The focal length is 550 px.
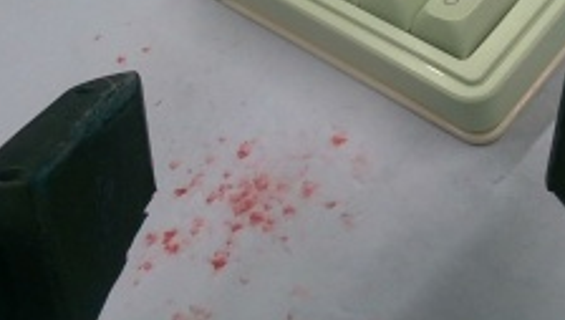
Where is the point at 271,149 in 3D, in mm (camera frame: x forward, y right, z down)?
(173, -3, -3)

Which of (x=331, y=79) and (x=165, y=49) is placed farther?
(x=165, y=49)

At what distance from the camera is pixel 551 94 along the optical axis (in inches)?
5.57

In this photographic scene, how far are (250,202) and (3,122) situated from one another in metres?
0.134

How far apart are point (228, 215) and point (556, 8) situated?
107 mm

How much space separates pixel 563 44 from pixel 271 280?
101 millimetres

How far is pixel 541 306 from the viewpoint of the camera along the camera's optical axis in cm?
12.0

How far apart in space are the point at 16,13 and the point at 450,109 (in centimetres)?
23.5

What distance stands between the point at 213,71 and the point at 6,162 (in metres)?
0.129

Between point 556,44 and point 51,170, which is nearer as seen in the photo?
point 51,170

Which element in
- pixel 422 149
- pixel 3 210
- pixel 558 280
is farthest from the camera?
pixel 422 149

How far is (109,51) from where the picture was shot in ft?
0.767

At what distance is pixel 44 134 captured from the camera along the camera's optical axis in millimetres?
84

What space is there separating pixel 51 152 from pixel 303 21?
0.107m

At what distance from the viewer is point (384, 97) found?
0.539 ft

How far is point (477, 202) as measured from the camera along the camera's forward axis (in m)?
0.137

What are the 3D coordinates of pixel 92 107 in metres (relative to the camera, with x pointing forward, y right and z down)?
(0.092, -0.031, -0.009)

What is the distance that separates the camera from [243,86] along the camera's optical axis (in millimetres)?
191

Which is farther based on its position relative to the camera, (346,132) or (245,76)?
(245,76)

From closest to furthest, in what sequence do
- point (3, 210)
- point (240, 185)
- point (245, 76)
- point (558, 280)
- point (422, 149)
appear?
point (3, 210), point (558, 280), point (422, 149), point (240, 185), point (245, 76)

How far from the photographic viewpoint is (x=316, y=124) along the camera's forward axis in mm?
170

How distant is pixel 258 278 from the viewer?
154 millimetres

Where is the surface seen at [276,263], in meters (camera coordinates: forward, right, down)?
(0.154, -0.001, 0.029)
